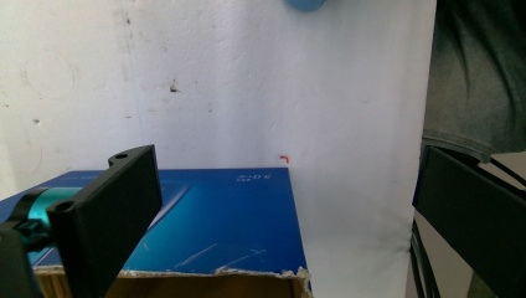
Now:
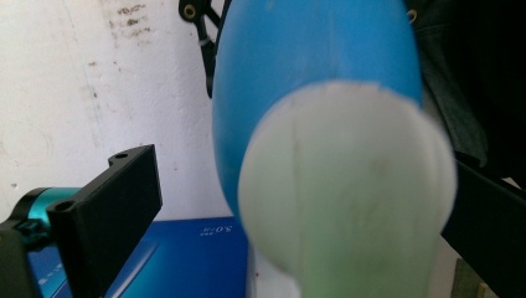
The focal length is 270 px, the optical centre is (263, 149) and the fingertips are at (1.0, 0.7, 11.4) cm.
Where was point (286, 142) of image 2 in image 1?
out of view
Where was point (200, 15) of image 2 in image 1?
out of view
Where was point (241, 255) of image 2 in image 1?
[284, 198]
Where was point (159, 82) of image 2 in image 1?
[199, 9]
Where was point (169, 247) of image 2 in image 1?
[201, 190]
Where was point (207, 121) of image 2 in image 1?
[250, 56]
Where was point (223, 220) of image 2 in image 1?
[261, 170]
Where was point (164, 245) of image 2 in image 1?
[196, 188]
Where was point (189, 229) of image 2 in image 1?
[223, 175]
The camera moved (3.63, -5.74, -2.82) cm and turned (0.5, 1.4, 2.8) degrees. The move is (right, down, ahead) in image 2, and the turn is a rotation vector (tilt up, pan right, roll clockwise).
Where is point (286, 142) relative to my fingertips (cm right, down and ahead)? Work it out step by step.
Match in image 1: out of view, so can't triangulate
Depth ≈ 6.8 cm
Right of the camera = (x - centre x) * depth / focal length = (286 - 263) * 6.8 / 270 = 0.6 cm
Down from the camera = (y - centre y) * depth / focal length = (142 - 149) * 6.8 / 270 = -0.2 cm
Offset = (right, down, depth) - fingertips = (0.6, -0.2, 6.8) - (1.0, 0.7, 11.4) = (-0.4, -0.9, -4.6) cm
Would closing now pinch that exact spot? no
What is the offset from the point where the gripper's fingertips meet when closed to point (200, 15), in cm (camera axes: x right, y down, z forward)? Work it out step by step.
Match in image 1: out of view, so can't triangulate
Depth ≈ 12.8 cm
Right of the camera = (x - centre x) * depth / focal length = (200 - 263) * 12.8 / 270 = -3.0 cm
Down from the camera = (y - centre y) * depth / focal length = (15 - 149) * 12.8 / 270 = -6.4 cm
Offset = (right, down, depth) - fingertips = (-3.0, -6.4, 12.8) - (1.0, 0.7, 11.4) = (-4.0, -7.1, 1.4) cm
Would closing now pinch that exact spot? no
